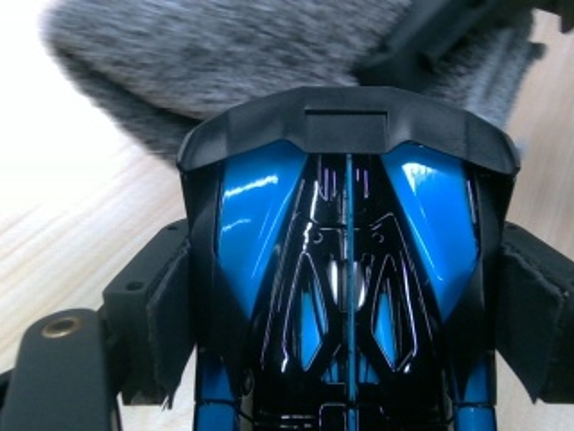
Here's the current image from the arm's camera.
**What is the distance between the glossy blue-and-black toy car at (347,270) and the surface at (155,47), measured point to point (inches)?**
~3.2 inches

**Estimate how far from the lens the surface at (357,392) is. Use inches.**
~2.8 inches

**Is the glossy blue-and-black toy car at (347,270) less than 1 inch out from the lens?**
no

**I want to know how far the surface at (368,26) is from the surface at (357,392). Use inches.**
~3.6 inches

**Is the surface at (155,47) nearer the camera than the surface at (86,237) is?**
yes

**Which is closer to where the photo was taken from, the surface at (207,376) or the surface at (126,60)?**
the surface at (207,376)

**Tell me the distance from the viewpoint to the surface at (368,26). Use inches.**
~4.2 inches

